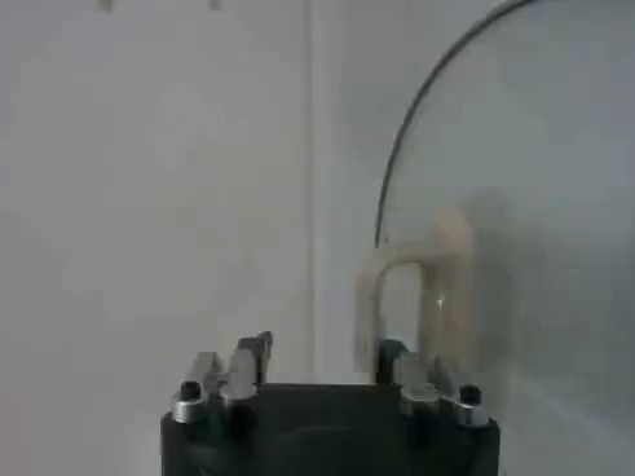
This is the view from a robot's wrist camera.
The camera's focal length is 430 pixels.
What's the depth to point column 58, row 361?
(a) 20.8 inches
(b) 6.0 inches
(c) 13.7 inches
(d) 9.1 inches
a
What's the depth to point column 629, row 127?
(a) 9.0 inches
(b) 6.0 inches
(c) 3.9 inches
b
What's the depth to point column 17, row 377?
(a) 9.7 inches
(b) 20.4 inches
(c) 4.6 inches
b
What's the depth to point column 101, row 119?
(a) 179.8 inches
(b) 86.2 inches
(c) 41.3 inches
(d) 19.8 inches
d
